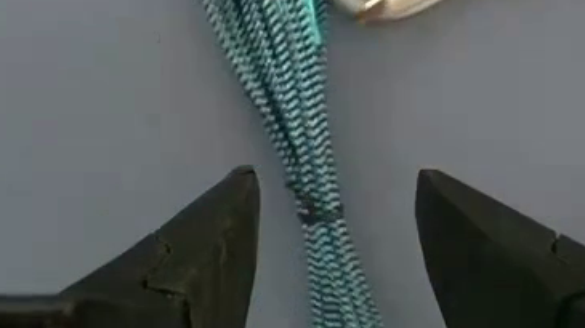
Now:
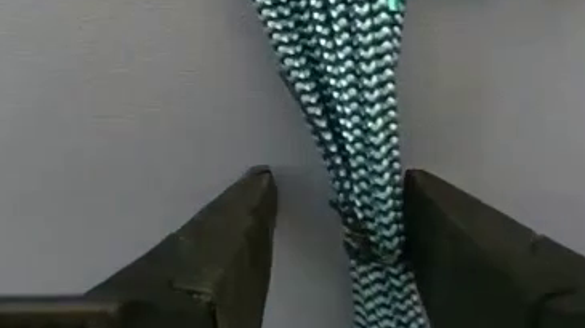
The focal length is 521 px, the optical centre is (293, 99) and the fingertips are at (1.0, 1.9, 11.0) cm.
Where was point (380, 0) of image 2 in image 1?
[310, 38]
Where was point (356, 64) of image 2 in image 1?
[297, 83]
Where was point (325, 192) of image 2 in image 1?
[281, 175]
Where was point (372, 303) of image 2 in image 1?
[320, 251]
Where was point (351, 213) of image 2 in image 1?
[301, 188]
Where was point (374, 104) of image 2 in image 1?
[310, 110]
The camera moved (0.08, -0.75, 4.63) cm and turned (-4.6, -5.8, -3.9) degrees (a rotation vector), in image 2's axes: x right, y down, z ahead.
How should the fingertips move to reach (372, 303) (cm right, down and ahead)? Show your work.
Same point in image 1: (320, 251)
Lens distortion: small
Corrected for the turn = (320, 251) rotated by (4.6, 5.8, 3.9) degrees = (363, 211)
Disparity in y = 211 − 303 = -92 px
Pixels from centre = 211 − 99 = 112 px
Depth = (focal length × move down − pixels from centre × move ahead) / disparity = (521 × (-0.75) − 112 × 4.63) / (-92) = (-390.75 − 518.56) / (-92) = -909.31 / (-92) = 9.9 cm
Right of the camera = (x − centre x) × depth / focal length = (372 − 293) × 9.9 / 521 = 1.5 cm
Down from the camera = (y − centre y) × depth / focal length = (303 − 99) × 9.9 / 521 = 3.9 cm
From the fingertips = (right, down, depth) − fingertips = (1.5, 3.9, 9.9) − (1.0, 1.9, 11.0) = (0.5, 2.0, -1.1) cm
Would closing now pinch that exact spot? maybe
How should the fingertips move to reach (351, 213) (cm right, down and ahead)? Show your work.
Same point in image 1: (301, 188)
Lens distortion: small
Corrected for the turn = (301, 188) rotated by (4.6, 5.8, 3.9) degrees = (349, 148)
Disparity in y = 148 − 213 = -65 px
Pixels from centre = 148 − 99 = 49 px
Depth = (focal length × move down − pixels from centre × move ahead) / disparity = (521 × (-0.75) − 49 × 4.63) / (-65) = (-390.75 − 226.87) / (-65) = -617.62 / (-65) = 9.5 cm
Right of the camera = (x − centre x) × depth / focal length = (351 − 293) × 9.5 / 521 = 1.1 cm
Down from the camera = (y − centre y) × depth / focal length = (213 − 99) × 9.5 / 521 = 2.1 cm
From the fingertips = (right, down, depth) − fingertips = (1.1, 2.1, 9.5) − (1.0, 1.9, 11.0) = (0.1, 0.2, -1.5) cm
Would closing now pinch that exact spot? yes
